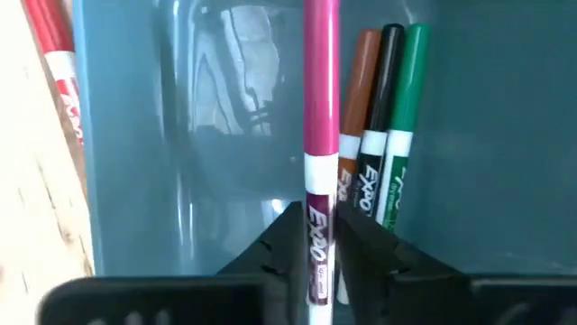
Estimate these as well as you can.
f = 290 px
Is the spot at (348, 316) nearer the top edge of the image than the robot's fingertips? no
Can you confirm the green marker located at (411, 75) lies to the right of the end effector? yes
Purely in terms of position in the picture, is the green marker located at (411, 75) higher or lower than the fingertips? higher
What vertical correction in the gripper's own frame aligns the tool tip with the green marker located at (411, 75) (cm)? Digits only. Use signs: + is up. 4.6
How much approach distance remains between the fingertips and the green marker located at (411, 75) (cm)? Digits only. 3.9
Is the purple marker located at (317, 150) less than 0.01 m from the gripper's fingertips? no
